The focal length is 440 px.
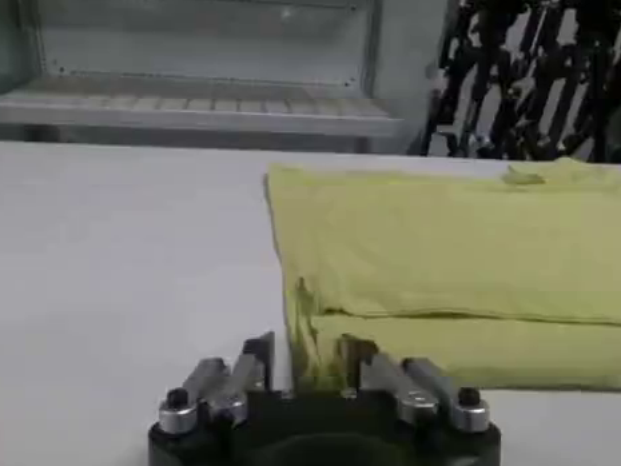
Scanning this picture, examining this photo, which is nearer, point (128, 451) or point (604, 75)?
point (128, 451)

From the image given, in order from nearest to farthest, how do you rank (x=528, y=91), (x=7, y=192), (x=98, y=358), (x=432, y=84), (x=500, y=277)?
(x=98, y=358) < (x=500, y=277) < (x=7, y=192) < (x=432, y=84) < (x=528, y=91)

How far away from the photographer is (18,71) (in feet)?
3.511

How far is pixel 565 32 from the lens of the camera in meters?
1.193

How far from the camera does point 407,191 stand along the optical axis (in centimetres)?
44.2

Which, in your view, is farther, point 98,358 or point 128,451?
point 98,358

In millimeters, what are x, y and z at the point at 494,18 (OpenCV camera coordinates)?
(431, -504, 1068)

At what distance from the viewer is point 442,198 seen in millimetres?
437

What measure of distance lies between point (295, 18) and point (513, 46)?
0.550 meters

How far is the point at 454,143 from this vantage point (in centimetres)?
117.2

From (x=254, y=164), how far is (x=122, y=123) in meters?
0.563

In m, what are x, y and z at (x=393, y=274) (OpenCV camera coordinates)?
(0.056, 0.028, 0.304)

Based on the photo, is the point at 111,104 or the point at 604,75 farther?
the point at 604,75

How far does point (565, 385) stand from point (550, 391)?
0.013 metres

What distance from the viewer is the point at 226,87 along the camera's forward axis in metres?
1.161

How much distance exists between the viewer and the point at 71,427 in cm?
17.7

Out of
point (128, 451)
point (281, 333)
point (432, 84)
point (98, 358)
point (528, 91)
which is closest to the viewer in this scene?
point (128, 451)

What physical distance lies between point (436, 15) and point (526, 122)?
1.624 feet

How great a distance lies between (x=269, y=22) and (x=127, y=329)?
1.144m

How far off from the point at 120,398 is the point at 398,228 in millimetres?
250

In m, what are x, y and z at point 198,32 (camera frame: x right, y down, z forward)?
(-0.304, -0.540, 1.180)

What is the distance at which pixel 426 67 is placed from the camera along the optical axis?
891 millimetres

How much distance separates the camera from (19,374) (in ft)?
0.652
